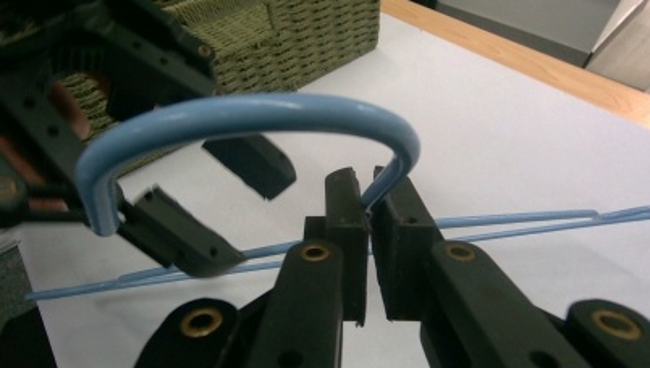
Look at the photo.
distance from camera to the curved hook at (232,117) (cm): 4.5
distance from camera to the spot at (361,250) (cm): 8.1
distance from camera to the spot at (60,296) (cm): 25.2
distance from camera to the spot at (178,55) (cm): 15.4
